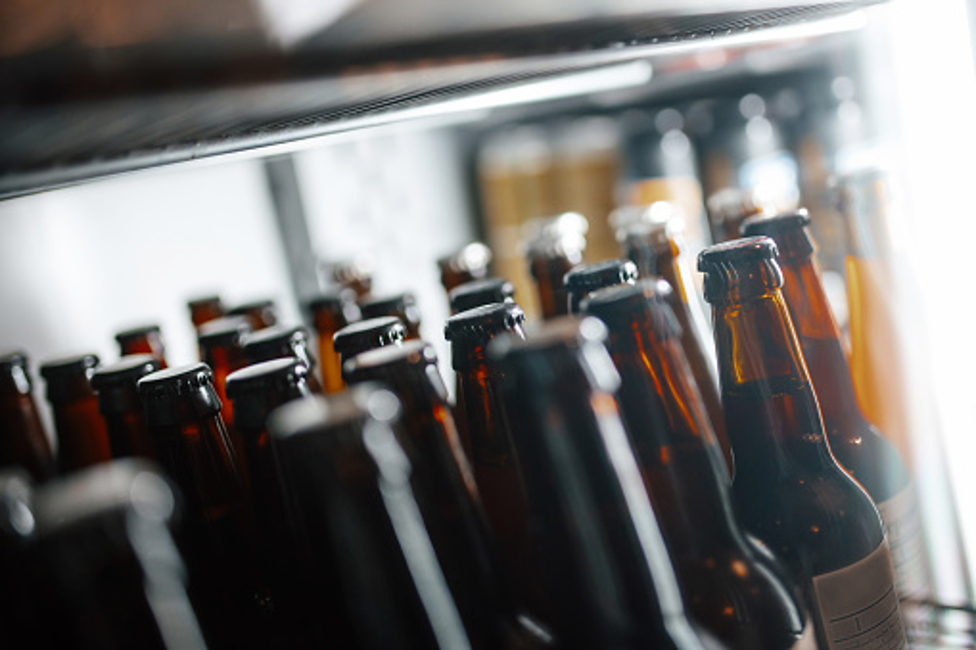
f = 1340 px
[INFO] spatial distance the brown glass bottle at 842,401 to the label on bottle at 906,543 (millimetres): 67
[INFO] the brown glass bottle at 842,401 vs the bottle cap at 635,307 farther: brown glass bottle
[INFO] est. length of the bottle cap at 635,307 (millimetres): 31
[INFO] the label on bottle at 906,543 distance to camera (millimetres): 524
